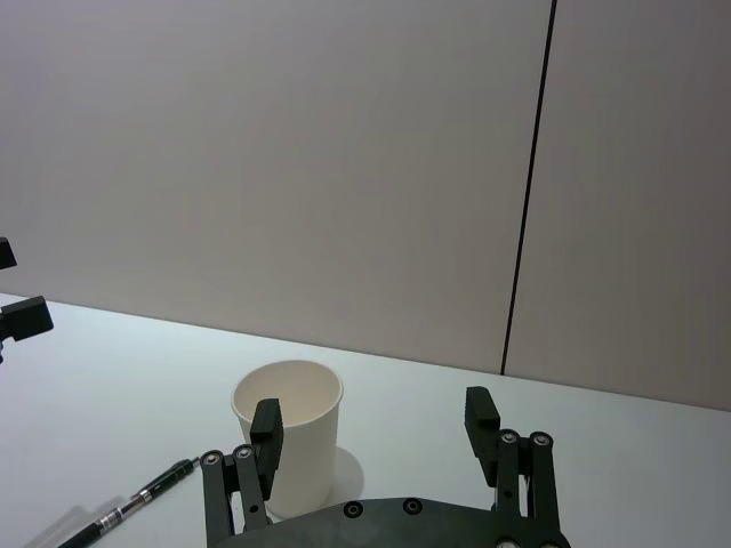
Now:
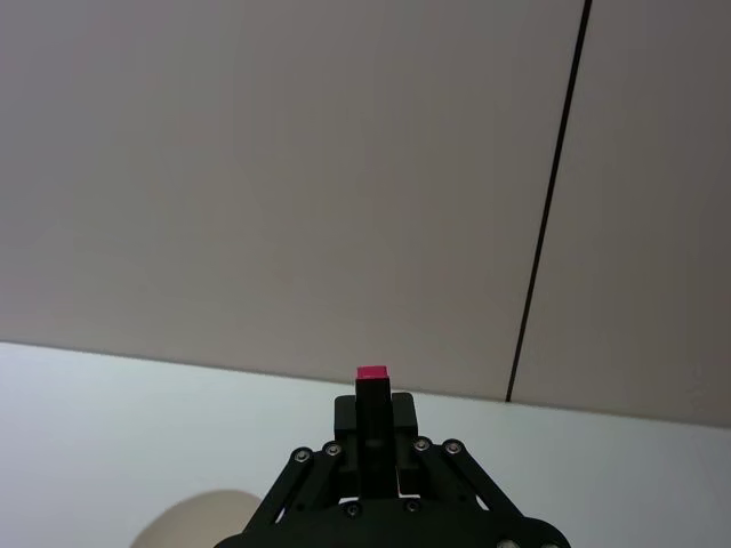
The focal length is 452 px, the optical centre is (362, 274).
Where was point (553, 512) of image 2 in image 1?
hidden
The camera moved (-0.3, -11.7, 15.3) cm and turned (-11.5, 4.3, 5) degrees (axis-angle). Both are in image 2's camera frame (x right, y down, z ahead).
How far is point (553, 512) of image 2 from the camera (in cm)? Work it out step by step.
Same point in image 1: hidden, so can't triangulate
Estimated depth ≈ 32.9 cm
